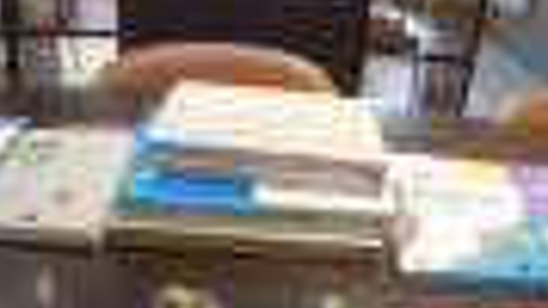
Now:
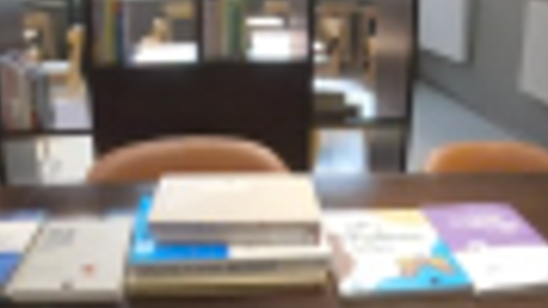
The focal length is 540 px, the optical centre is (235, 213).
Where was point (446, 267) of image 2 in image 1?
[535, 250]
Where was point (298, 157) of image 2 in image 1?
[348, 80]
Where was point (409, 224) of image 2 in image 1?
[489, 184]
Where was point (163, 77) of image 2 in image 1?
out of view
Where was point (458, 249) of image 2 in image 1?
out of view
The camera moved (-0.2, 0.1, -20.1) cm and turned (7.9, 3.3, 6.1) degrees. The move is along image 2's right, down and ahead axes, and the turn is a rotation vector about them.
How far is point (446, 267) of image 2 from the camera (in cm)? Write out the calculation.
In image 1: (535, 250)
Lens distortion: too large to triangulate
Depth by eye ≈ 71.8 cm
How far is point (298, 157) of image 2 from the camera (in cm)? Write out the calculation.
In image 1: (348, 80)
Lens distortion: small
Corrected for the turn = (348, 80) rotated by (-7.9, -3.3, -6.1) degrees = (303, 148)
Disparity in y = 148 − 157 = -9 px, too small to triangulate
Depth by eye ≈ 183.2 cm
